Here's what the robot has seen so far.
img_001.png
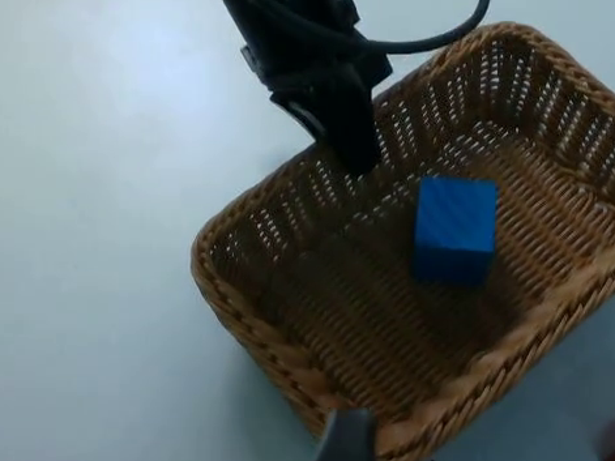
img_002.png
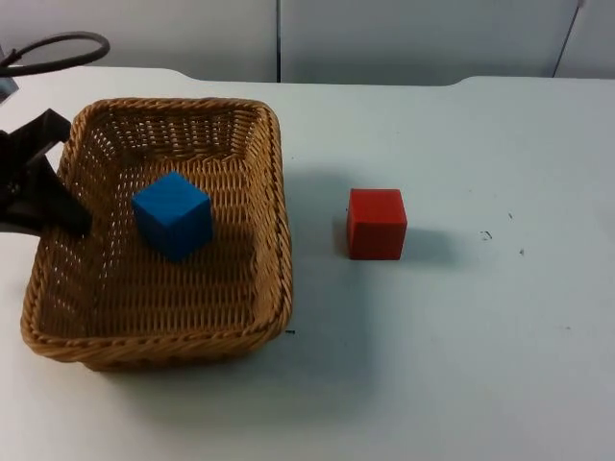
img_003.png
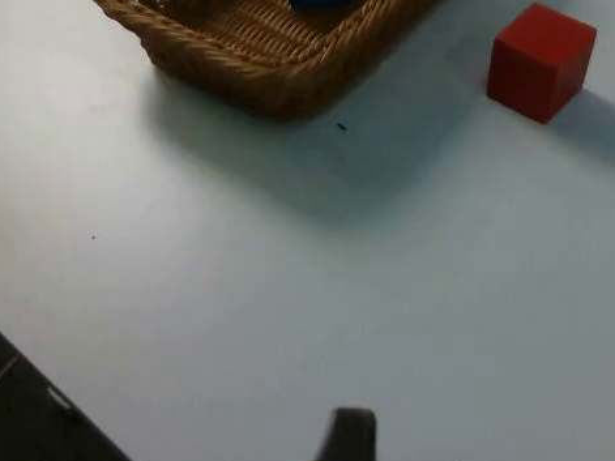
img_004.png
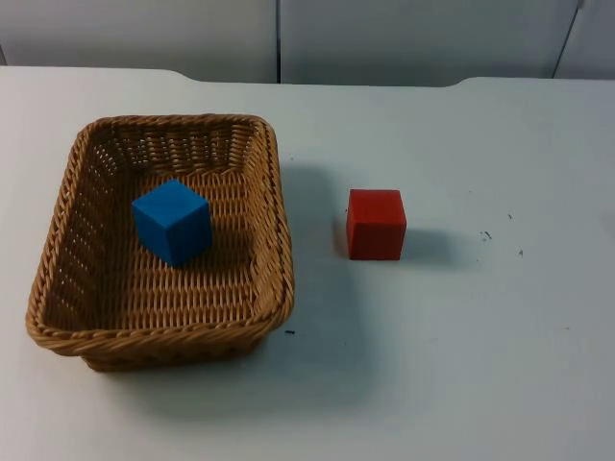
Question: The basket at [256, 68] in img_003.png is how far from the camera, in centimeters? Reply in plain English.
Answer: Along the camera's viewing axis, the basket at [256, 68] in img_003.png is 49.1 centimeters out.

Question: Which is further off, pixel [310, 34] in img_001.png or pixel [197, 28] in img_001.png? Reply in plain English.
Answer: Ranking pixel [310, 34] in img_001.png and pixel [197, 28] in img_001.png by depth, the farther comes out as pixel [197, 28] in img_001.png.

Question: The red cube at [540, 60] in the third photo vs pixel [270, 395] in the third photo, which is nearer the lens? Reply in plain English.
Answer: From the camera's viewpoint, the closer of the red cube at [540, 60] in the third photo and pixel [270, 395] in the third photo is pixel [270, 395] in the third photo.

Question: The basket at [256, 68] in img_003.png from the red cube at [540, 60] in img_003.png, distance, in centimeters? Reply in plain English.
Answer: A string stretched from the basket at [256, 68] in img_003.png to the red cube at [540, 60] in img_003.png would measure 18.2 centimeters.

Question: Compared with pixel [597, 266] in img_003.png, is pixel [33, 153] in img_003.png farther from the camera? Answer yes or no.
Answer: yes

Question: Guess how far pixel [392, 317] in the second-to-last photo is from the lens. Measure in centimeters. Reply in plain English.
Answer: Pixel [392, 317] in the second-to-last photo sits 45.4 centimeters from the camera.

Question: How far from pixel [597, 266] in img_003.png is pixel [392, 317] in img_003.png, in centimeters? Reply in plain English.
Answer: Between pixel [392, 317] in img_003.png and pixel [597, 266] in img_003.png, the distance is 12.7 centimeters.

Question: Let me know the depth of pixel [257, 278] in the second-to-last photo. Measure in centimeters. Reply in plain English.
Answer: From the look of it, pixel [257, 278] in the second-to-last photo is 47.8 centimeters from the camera.

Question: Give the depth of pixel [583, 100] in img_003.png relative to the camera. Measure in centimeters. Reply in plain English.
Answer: The distance between the lens and pixel [583, 100] in img_003.png is 55.5 centimeters.

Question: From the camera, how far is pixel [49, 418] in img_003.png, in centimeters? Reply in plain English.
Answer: The estimated depth of pixel [49, 418] in img_003.png from the camera is 139.2 centimeters.

